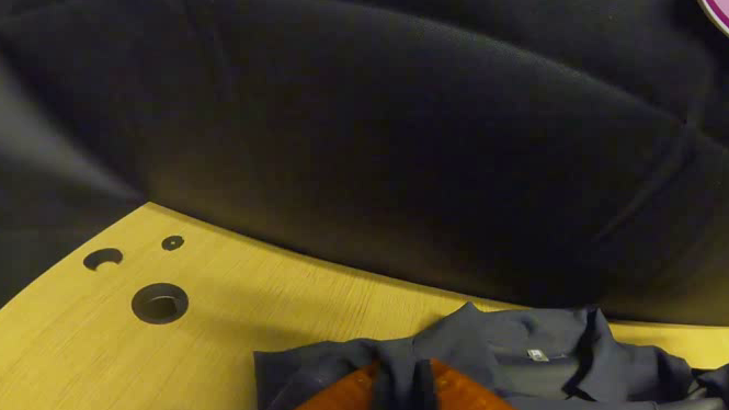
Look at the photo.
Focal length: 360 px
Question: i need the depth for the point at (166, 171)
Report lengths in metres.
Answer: 0.303m

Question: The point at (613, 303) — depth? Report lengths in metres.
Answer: 0.277m

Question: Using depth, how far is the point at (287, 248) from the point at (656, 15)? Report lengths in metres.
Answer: 0.364m

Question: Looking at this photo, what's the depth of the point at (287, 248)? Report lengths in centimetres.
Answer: 34.3cm

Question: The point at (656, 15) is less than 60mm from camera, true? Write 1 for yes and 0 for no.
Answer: 0

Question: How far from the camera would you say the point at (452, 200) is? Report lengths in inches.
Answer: 9.3in

